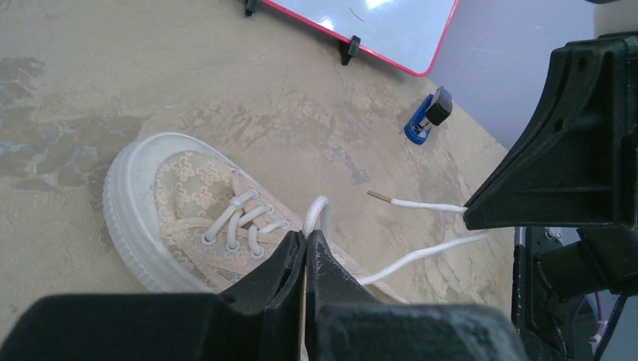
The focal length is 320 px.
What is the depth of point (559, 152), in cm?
18.3
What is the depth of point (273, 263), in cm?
10.0
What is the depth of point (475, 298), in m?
0.367
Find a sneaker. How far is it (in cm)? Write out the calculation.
Location: (198, 223)
Opposite edges: (137, 278), (233, 163)
Size in the image = √((233 - 137)² + (278 - 163)²) = 150 px
Real size ≈ 9.7 cm
Depth = focal length · real size / size in the image = 320 · 9.7 / 150 = 20.7 cm
